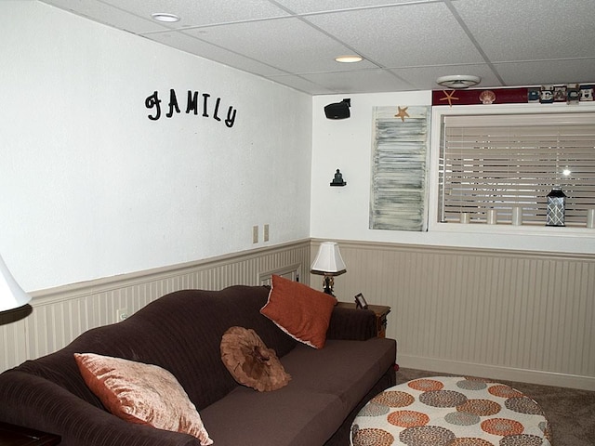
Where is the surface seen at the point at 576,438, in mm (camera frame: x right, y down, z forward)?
(1795, 1383, 3623)

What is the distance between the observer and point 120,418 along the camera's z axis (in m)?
2.08

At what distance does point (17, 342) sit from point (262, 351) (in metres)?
1.31

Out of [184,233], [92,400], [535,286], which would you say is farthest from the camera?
[535,286]

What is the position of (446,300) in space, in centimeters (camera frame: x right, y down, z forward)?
(128, 67, 485)

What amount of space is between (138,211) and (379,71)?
1.96m

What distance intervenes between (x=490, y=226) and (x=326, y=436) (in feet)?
8.70

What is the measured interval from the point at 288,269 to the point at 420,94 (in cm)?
189

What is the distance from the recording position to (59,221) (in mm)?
2652

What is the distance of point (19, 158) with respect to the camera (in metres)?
2.43

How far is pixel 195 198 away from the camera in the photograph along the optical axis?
3596mm

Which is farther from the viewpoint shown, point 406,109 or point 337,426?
point 406,109

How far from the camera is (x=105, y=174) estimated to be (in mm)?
2895

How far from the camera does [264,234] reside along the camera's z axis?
4.46m

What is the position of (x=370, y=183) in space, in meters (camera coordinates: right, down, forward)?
(0.66, -0.35, 5.06)

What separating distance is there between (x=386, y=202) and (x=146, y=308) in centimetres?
265

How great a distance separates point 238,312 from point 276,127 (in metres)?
1.72

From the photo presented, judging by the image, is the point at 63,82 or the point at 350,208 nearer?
the point at 63,82

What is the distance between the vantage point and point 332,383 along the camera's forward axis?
3193 millimetres

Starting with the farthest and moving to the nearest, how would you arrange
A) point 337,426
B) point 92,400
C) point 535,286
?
point 535,286 > point 337,426 > point 92,400

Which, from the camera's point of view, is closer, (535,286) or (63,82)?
(63,82)

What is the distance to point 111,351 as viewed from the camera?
254cm

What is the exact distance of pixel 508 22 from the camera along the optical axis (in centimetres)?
269
